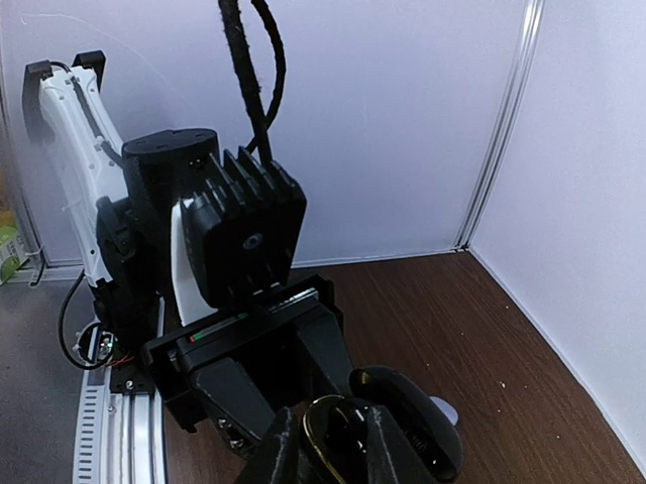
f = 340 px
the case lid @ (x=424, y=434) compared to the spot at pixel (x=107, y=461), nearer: the case lid @ (x=424, y=434)
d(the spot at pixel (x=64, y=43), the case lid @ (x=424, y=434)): 63.1 cm
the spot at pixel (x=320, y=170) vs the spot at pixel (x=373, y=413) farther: the spot at pixel (x=320, y=170)
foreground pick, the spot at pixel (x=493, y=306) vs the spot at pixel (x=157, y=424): the spot at pixel (x=157, y=424)
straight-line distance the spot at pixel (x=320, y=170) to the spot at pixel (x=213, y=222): 57.6 cm
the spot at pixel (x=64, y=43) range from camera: 35.9 cm
